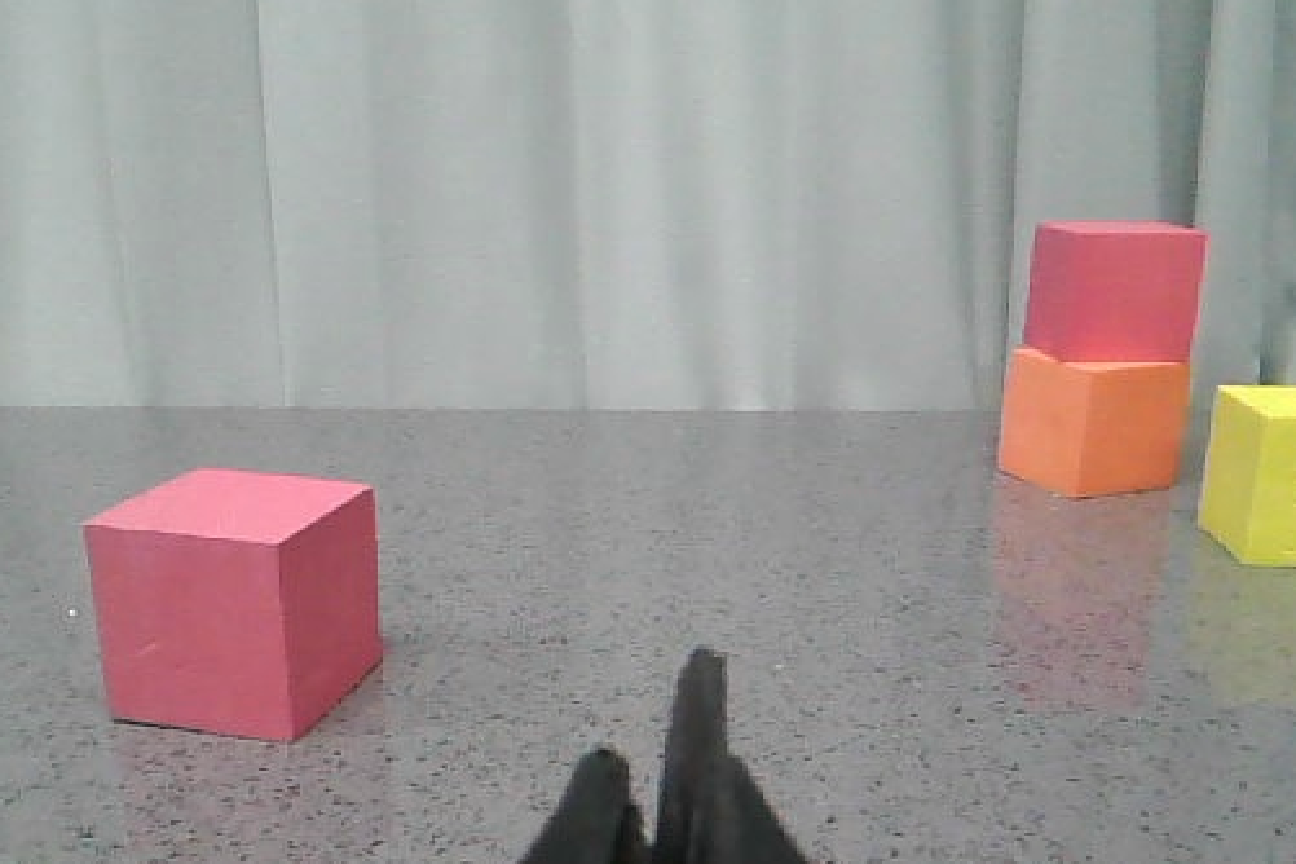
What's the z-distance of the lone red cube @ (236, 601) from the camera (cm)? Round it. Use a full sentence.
Looking through the camera, the lone red cube @ (236, 601) is about 35 cm away.
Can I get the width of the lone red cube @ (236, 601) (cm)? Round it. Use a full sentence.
The estimated width of the lone red cube @ (236, 601) is 8 cm.
